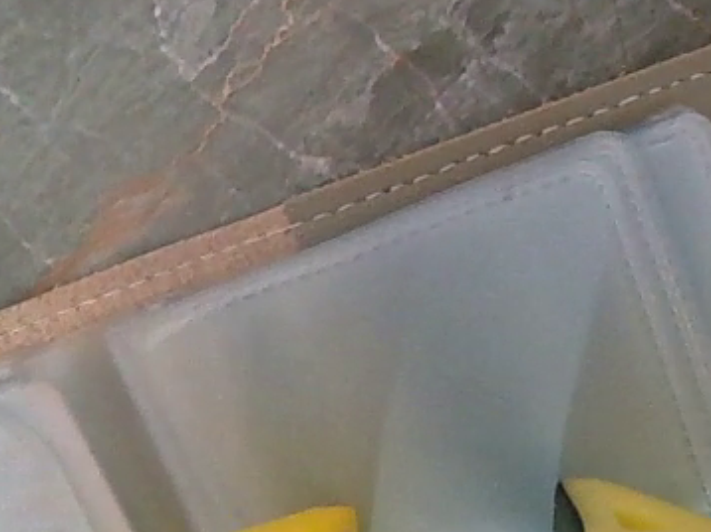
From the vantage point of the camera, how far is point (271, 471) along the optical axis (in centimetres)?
9.8

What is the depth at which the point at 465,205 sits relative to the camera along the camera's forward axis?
0.088 metres

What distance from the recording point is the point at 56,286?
10.0cm

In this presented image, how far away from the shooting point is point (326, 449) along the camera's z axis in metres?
0.096

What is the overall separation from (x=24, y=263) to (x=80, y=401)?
0.060 feet

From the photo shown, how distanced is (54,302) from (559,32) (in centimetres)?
6.8

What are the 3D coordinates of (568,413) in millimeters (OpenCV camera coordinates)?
(25, 18, 91)

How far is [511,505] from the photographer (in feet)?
0.311

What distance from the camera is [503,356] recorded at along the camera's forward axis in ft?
0.297

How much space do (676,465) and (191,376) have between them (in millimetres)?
59

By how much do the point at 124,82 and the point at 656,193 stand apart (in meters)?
0.062

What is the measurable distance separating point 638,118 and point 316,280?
0.136 feet

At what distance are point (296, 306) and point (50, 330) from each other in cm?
3.1

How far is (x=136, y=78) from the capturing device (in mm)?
92

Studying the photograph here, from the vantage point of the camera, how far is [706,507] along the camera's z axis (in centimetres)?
9.1

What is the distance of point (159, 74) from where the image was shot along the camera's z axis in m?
0.092

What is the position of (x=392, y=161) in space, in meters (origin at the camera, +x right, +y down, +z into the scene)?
(0.004, -0.012, 0.089)

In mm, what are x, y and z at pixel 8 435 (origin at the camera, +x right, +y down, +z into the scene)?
(-42, 21, 101)
